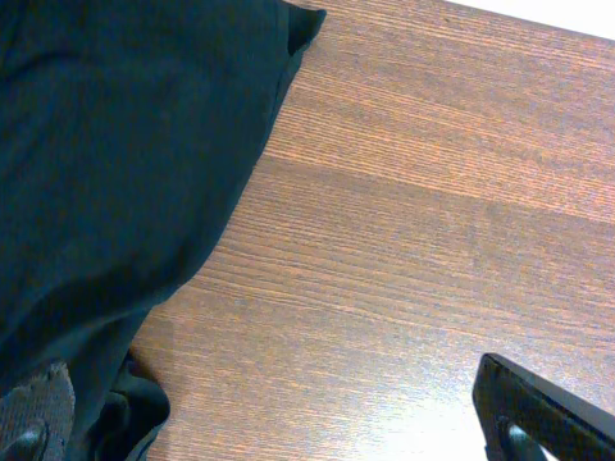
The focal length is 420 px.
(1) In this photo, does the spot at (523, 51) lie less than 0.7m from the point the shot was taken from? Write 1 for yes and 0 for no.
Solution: 1
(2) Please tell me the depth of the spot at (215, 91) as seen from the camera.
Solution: 0.286m.
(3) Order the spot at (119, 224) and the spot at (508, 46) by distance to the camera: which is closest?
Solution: The spot at (119, 224).
